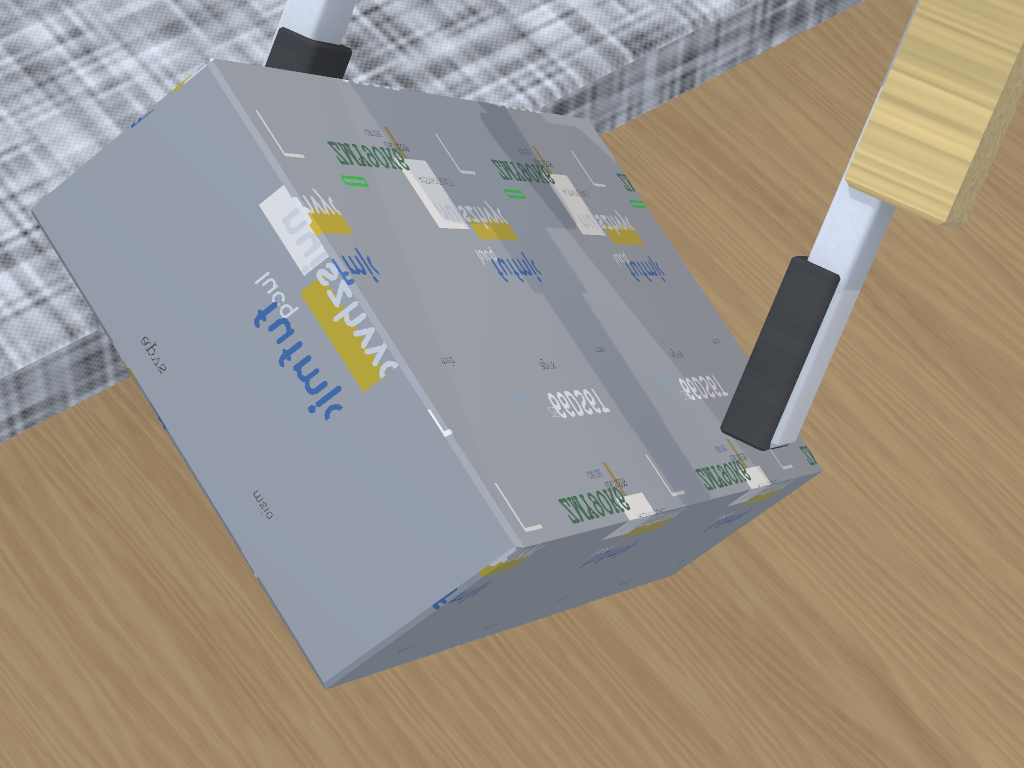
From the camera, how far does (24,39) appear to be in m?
0.78

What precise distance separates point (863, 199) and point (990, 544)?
1.05 m

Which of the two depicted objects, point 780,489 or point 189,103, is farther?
point 780,489

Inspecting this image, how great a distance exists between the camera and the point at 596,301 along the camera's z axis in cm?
45.3

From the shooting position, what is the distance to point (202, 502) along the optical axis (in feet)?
4.76

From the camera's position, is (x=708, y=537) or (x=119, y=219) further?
(x=708, y=537)

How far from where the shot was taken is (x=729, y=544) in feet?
4.72

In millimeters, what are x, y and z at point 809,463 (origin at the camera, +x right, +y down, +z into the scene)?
(57, 15, 500)

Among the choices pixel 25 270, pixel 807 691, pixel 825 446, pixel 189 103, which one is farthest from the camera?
pixel 825 446

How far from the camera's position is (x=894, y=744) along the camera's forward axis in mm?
1357

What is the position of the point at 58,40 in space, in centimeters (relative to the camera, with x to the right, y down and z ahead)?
(-13.5, -10.2, 78.2)

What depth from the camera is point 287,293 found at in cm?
37.2

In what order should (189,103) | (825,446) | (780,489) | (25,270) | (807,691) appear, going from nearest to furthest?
1. (189,103)
2. (780,489)
3. (25,270)
4. (807,691)
5. (825,446)

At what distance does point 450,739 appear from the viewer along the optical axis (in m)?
1.35

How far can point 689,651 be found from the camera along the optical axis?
139.2cm

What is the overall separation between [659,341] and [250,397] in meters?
0.12

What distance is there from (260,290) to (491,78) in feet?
1.35

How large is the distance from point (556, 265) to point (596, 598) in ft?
0.21

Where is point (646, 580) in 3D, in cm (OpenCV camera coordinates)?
(2.5, 3.7, 49.7)

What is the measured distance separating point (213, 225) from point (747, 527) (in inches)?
42.88

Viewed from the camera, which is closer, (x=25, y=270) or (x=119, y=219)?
(x=119, y=219)

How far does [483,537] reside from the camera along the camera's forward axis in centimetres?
36.2

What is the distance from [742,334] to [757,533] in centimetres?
14.6
